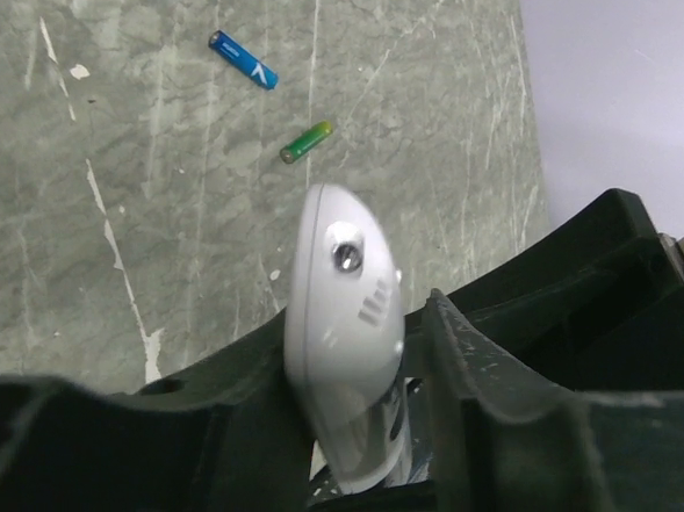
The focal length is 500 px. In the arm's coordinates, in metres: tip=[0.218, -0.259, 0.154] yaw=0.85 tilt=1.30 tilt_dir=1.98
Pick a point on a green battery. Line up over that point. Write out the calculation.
Green battery: pixel (294, 151)
Where the gripper would land: (125, 301)
Offset right in the picture ≈ 0.086 m
Offset up in the picture ≈ 0.094 m
Picture right, in the arm's axes = (cos(yaw), sin(yaw)) = (cos(0.85), sin(0.85)) = (0.660, 0.751)
Picture up, in the arm's axes = (-sin(yaw), cos(yaw)) = (-0.751, 0.660)
Move = offset right * picture right + offset up * picture up = 0.086 * (0.660, 0.751) + 0.094 * (-0.751, 0.660) = (-0.014, 0.127) m
Goal = tip + move = (0.218, -0.259) + (-0.014, 0.127) = (0.204, -0.132) m
Distance to move = sqrt((-0.014)^2 + 0.127^2) = 0.128 m
Lined up already (within 0.02 m)? 0.128 >= 0.02, so no
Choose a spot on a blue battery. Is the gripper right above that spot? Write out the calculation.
Blue battery: pixel (225, 47)
Where the gripper would land: (125, 301)
Offset right in the picture ≈ 0.031 m
Offset up in the picture ≈ 0.135 m
Picture right, in the arm's axes = (cos(yaw), sin(yaw)) = (cos(0.85), sin(0.85)) = (0.660, 0.751)
Picture up, in the arm's axes = (-sin(yaw), cos(yaw)) = (-0.751, 0.660)
Move = offset right * picture right + offset up * picture up = 0.031 * (0.660, 0.751) + 0.135 * (-0.751, 0.660) = (-0.081, 0.112) m
Goal = tip + move = (0.218, -0.259) + (-0.081, 0.112) = (0.137, -0.147) m
Distance to move = sqrt((-0.081)^2 + 0.112^2) = 0.138 m
Lined up (within 0.02 m)? 0.138 >= 0.02, so no
